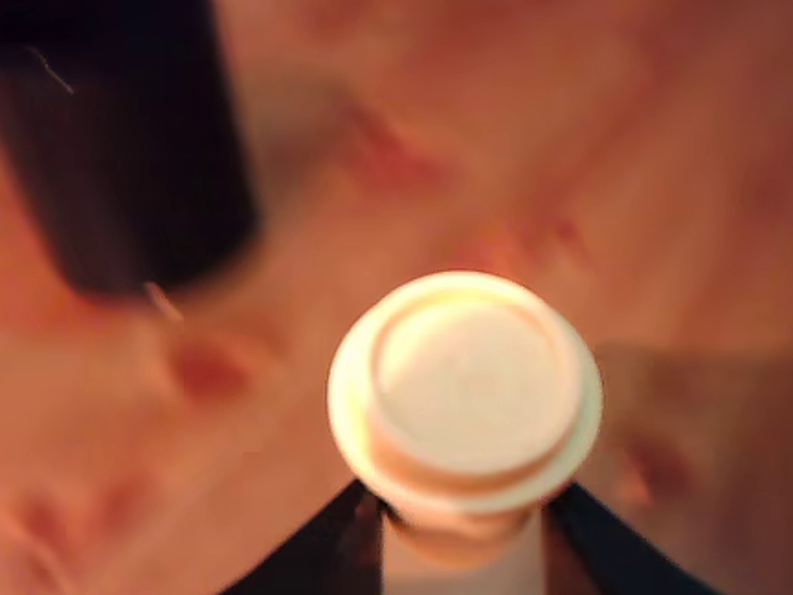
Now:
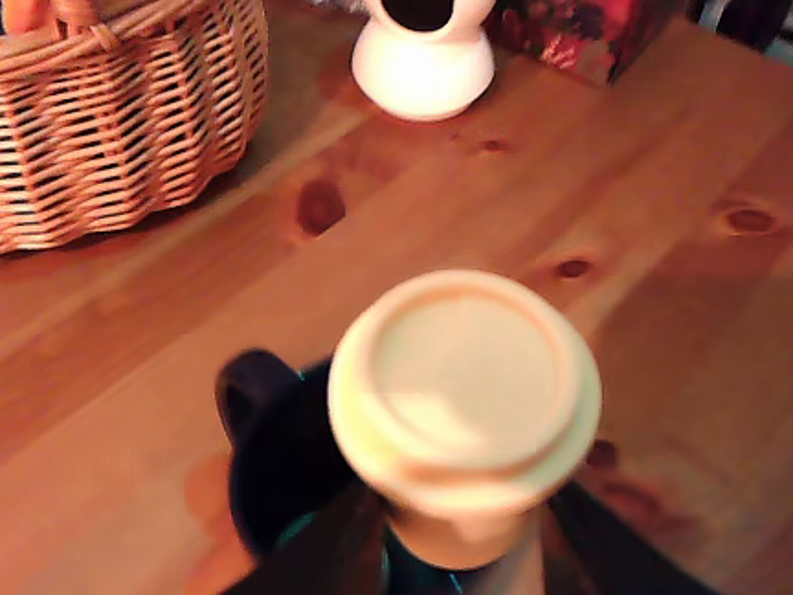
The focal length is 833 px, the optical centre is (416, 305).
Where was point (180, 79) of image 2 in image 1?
out of view
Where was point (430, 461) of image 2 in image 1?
moved
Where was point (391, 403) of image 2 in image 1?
moved
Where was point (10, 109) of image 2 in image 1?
out of view
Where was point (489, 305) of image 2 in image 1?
moved
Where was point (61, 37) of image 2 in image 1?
out of view
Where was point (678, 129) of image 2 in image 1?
out of view
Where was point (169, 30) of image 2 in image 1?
out of view
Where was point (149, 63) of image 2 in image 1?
out of view
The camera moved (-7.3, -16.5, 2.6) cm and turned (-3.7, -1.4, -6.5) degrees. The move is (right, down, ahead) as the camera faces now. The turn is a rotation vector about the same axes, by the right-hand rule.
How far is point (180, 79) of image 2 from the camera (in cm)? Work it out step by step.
Same point in image 1: out of view, so can't triangulate
Estimated depth ≈ 36.5 cm
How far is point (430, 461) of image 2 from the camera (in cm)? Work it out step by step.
Same point in image 1: it moved, so can't triangulate
Estimated depth ≈ 10.5 cm
